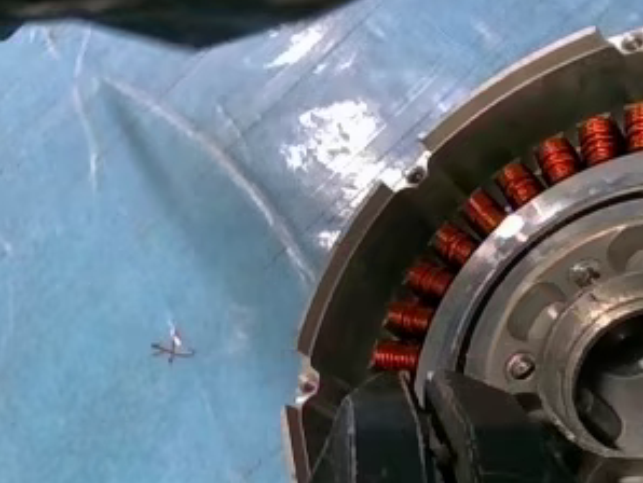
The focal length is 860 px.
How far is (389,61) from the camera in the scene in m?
0.19

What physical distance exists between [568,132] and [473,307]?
0.03 metres

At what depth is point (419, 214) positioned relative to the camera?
125 millimetres

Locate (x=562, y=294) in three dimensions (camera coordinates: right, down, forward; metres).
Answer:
(0.030, 0.007, 0.108)

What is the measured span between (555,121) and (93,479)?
117 millimetres

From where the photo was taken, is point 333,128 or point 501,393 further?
point 333,128

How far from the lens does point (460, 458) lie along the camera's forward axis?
78 mm

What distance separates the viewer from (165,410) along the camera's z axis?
6.76 inches

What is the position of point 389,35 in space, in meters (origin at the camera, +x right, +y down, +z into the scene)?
(0.015, -0.045, 0.195)

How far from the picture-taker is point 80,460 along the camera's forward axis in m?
0.18

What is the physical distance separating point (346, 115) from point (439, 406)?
0.353 feet

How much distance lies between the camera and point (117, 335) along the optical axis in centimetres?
19.4

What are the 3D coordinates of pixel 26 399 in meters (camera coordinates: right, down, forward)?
(-0.071, 0.039, 0.203)

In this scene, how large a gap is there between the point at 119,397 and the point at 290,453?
7.8 cm

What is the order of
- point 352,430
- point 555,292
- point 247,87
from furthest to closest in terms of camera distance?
1. point 247,87
2. point 555,292
3. point 352,430

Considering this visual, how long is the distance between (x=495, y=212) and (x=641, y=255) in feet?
0.07

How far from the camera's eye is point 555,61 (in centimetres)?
11.6

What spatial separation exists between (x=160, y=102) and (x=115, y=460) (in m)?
0.10

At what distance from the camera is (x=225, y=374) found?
0.17 meters

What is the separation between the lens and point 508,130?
121 mm

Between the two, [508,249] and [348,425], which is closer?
[348,425]

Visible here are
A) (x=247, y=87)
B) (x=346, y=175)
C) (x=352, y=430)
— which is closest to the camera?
(x=352, y=430)

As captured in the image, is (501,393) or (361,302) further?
(361,302)
